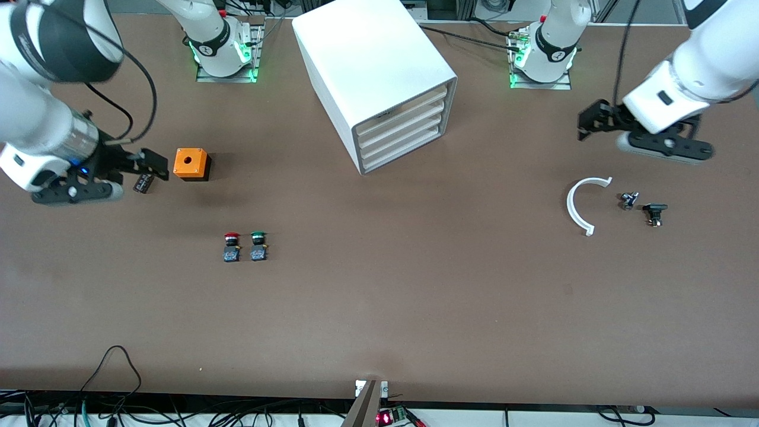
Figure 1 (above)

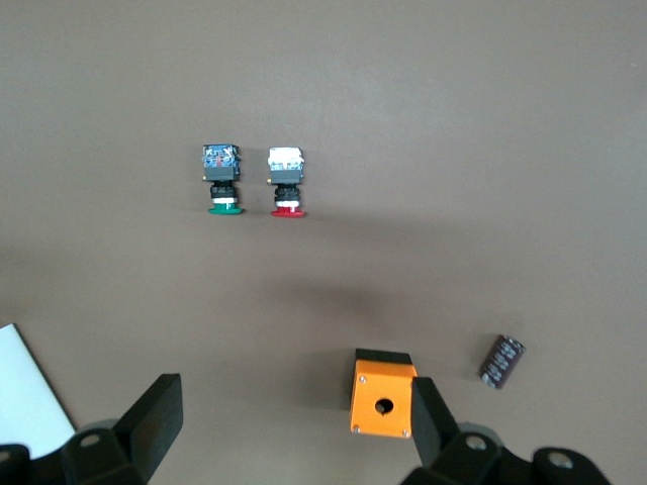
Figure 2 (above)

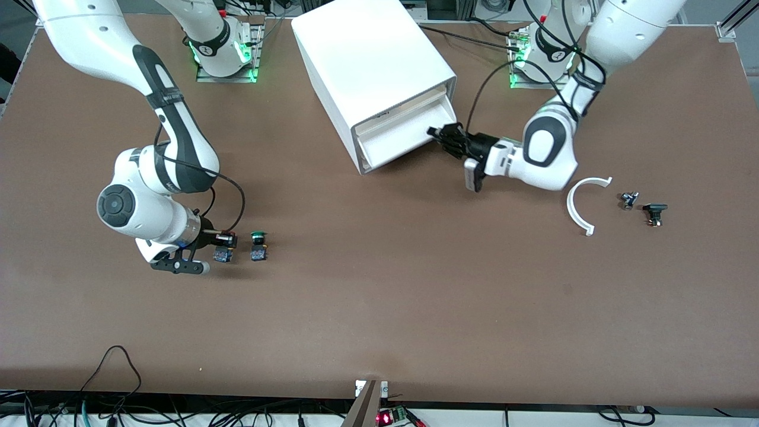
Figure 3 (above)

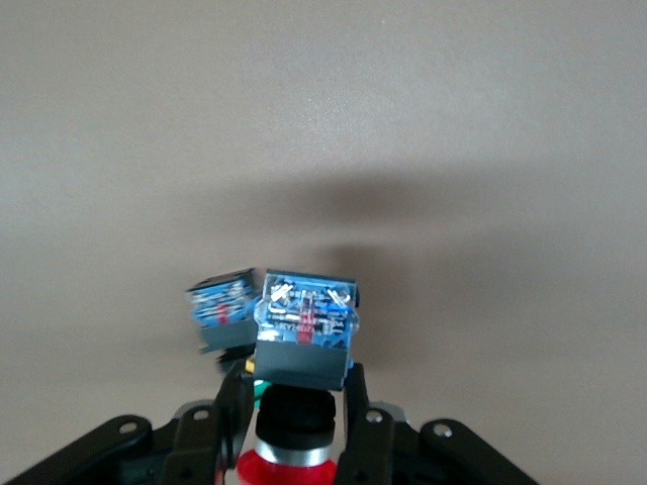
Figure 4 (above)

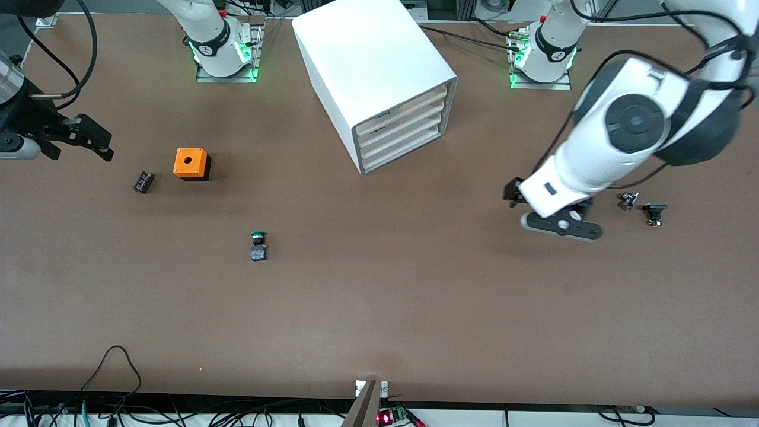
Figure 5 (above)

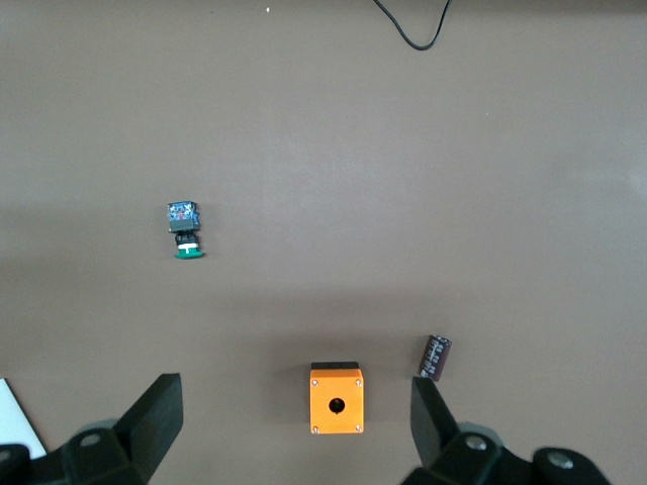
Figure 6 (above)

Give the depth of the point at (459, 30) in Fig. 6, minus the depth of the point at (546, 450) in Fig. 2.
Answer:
465 mm
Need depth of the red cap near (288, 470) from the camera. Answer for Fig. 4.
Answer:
approx. 136 mm
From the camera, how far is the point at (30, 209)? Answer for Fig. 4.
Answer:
approx. 253 mm
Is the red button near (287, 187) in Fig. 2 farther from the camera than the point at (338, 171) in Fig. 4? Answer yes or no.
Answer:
yes
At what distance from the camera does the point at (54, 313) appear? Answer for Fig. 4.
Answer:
approx. 268 mm
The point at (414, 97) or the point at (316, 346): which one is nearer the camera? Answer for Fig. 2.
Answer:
the point at (414, 97)
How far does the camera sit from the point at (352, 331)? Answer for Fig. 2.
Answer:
approx. 503 mm
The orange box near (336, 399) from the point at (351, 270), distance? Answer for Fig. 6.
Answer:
approx. 184 mm
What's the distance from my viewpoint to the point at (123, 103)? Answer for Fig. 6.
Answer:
approx. 563 mm
